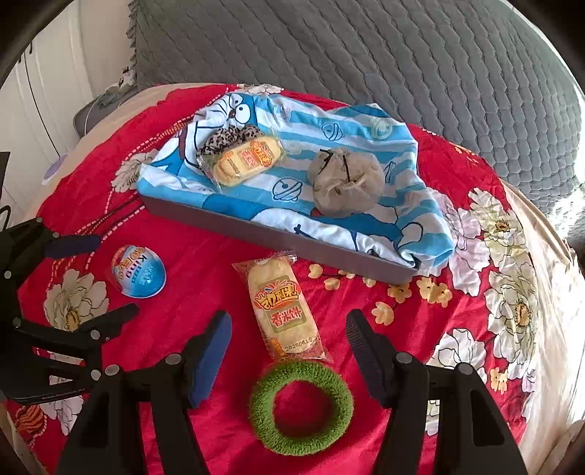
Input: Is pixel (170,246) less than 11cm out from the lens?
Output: no
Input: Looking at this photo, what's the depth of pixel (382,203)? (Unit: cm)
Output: 25
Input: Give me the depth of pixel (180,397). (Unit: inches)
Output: 2
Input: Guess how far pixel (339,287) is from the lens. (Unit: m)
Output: 0.20
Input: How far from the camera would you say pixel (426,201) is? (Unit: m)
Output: 0.18
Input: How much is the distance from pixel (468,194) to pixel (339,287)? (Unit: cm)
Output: 28
